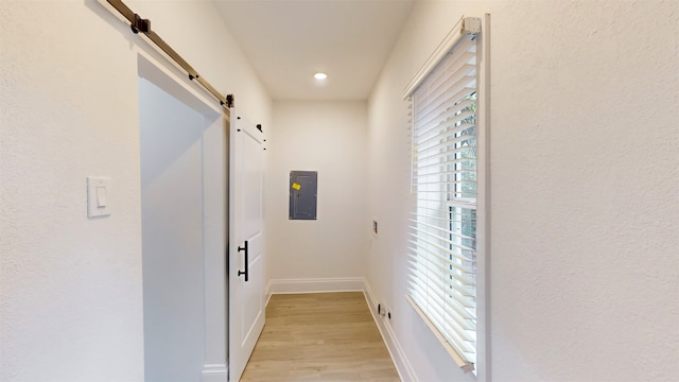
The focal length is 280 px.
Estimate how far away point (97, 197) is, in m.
0.850
